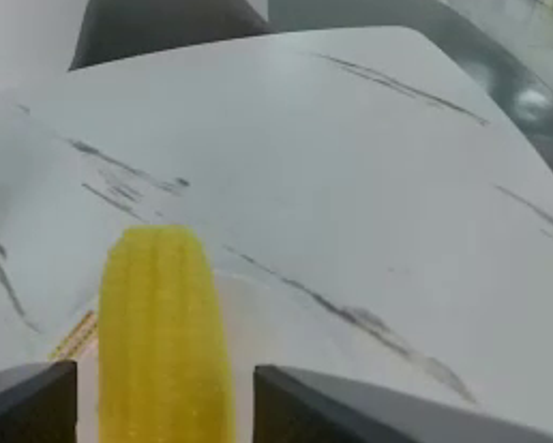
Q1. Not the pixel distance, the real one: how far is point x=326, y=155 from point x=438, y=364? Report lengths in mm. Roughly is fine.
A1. 145 mm or so.

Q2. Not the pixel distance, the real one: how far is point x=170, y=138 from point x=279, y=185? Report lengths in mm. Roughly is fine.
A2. 97 mm or so.

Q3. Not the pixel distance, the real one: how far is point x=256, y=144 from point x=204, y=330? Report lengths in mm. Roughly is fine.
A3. 158 mm or so.

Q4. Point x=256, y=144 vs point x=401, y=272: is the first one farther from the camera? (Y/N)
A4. Y

